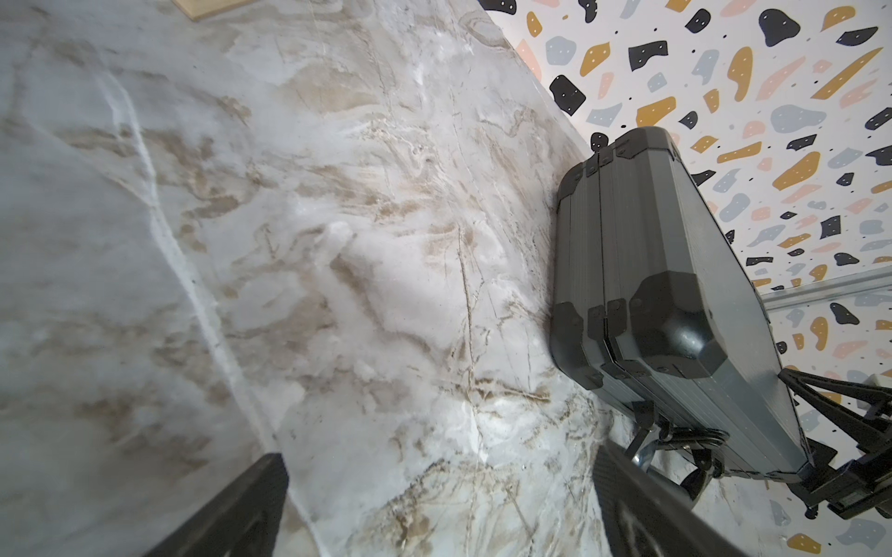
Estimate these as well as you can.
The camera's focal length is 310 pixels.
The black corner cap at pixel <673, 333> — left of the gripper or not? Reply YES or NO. NO
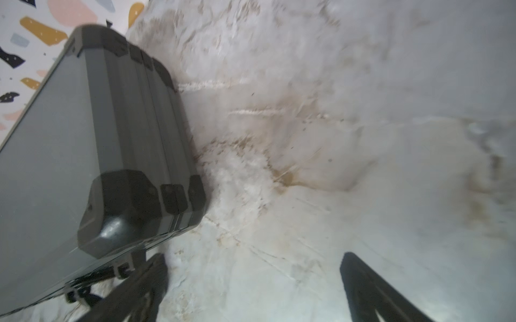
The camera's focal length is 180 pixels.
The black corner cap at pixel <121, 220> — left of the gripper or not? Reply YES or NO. YES
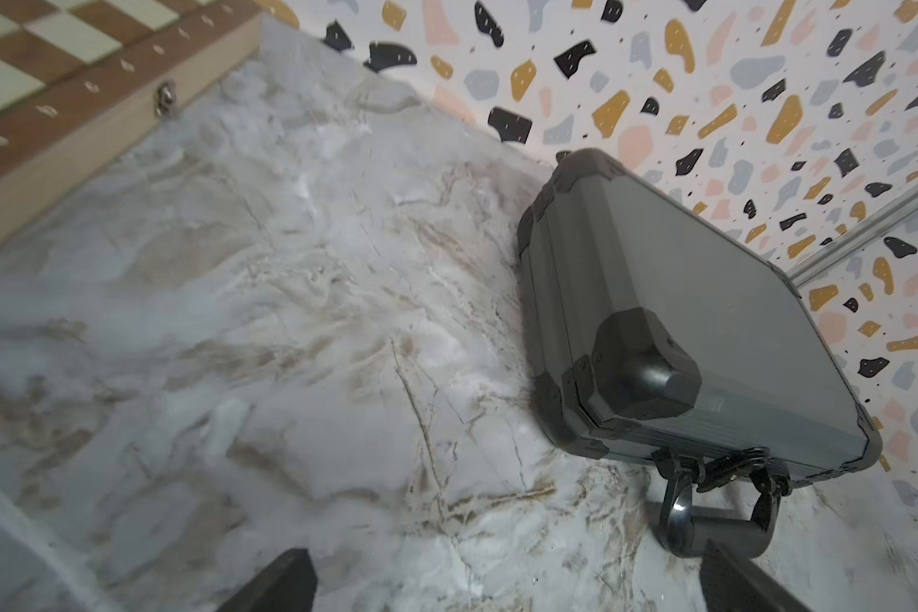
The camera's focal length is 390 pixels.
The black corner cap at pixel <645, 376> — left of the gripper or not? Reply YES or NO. NO
